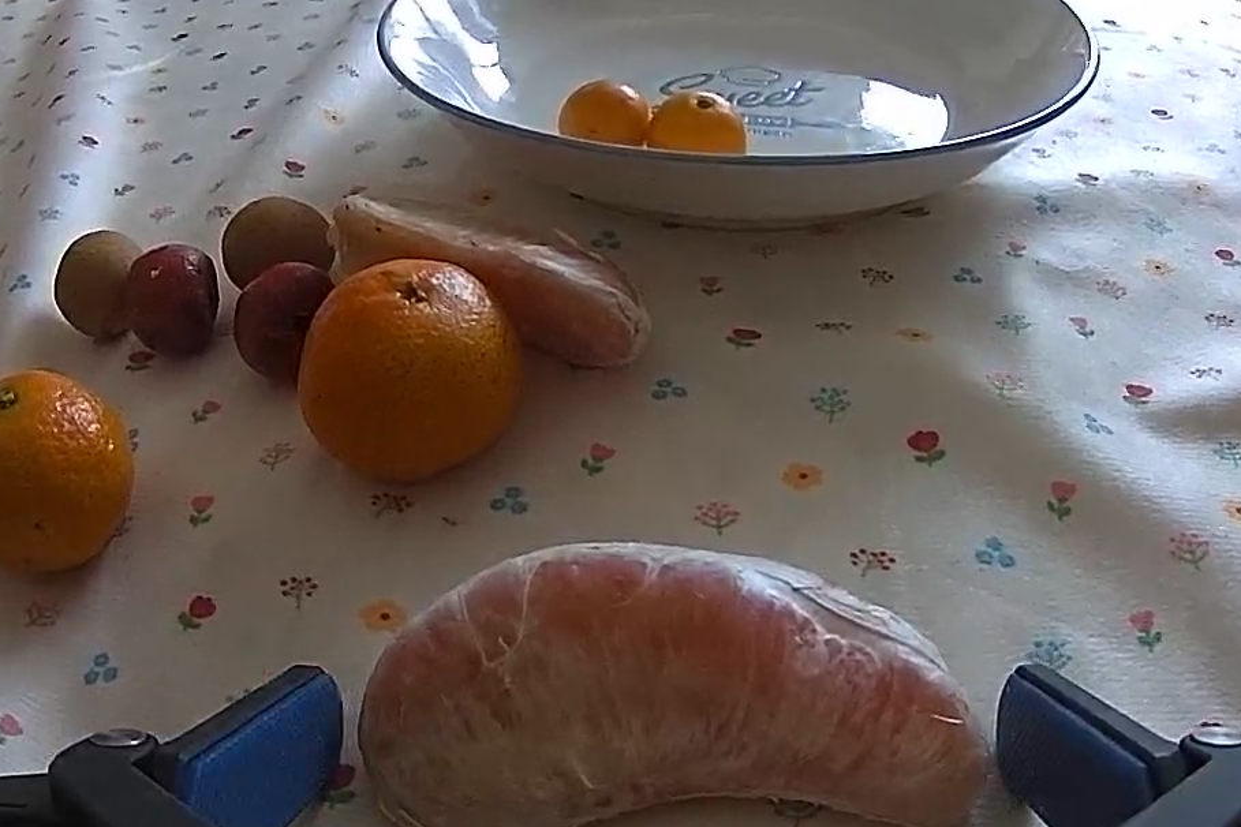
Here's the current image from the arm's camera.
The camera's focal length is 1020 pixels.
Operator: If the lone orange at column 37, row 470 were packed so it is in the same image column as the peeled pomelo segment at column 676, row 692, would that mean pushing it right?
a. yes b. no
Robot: a
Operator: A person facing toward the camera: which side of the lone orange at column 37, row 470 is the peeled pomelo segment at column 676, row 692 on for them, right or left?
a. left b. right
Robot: a
